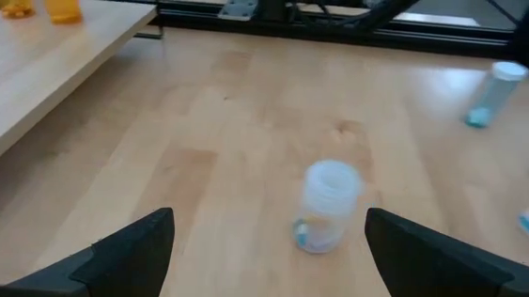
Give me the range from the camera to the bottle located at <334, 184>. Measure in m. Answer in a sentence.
The z-distance from the camera to the bottle located at <334, 184> is 0.176 m.
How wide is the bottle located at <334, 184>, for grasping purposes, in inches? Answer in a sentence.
The real width of the bottle located at <334, 184> is roughly 1.2 in.
